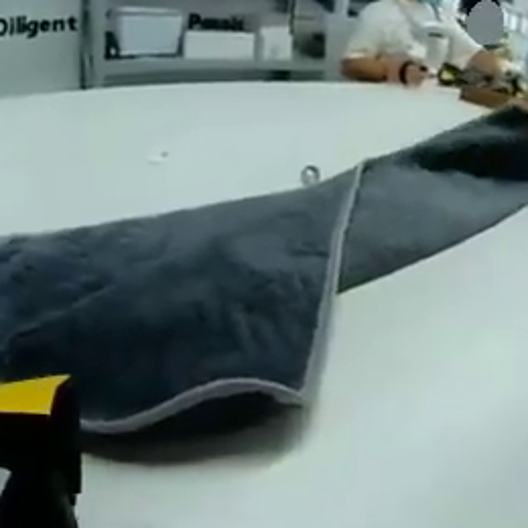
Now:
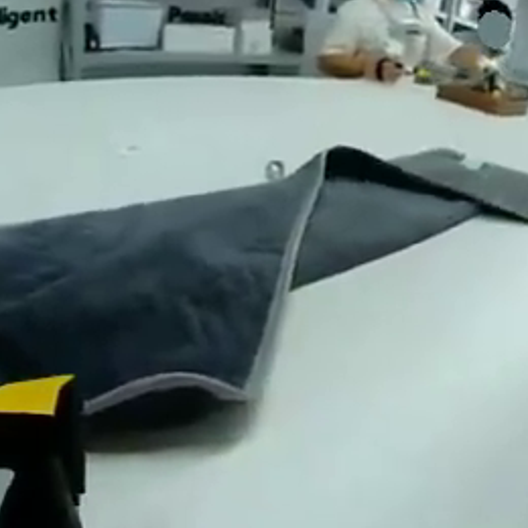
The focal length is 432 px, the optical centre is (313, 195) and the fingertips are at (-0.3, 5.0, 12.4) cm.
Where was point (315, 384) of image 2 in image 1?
[368, 388]
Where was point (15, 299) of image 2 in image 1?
[59, 309]
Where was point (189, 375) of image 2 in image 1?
[248, 381]
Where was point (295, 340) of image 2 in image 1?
[345, 344]
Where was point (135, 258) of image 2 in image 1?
[182, 266]
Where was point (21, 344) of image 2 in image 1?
[65, 354]
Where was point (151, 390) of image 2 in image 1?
[210, 397]
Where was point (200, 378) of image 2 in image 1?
[259, 383]
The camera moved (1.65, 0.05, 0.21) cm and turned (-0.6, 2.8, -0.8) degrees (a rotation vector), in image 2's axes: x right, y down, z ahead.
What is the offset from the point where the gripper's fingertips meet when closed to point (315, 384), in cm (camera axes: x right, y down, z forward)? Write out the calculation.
In image 1: (368, 388)
Lens distortion: too large to triangulate
Depth by eye ≈ 21.6 cm
Right of the camera ≈ 0.1 cm
Down from the camera ≈ 10.2 cm
From the fingertips = (right, down, depth) - fingertips = (0.1, 10.2, 21.6) - (-0.3, 5.0, 12.4) = (0.4, 5.2, 9.2) cm
Between the fingers? no
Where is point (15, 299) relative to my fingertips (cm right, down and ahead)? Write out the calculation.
In image 1: (59, 309)
Lens distortion: too large to triangulate
Depth by eye ≈ 21.3 cm
Right of the camera ≈ -18.3 cm
Down from the camera ≈ 6.4 cm
From the fingertips = (right, down, depth) - fingertips = (-18.3, 6.4, 21.3) - (-0.3, 5.0, 12.4) = (-18.0, 1.4, 8.9) cm
Between the fingers? no
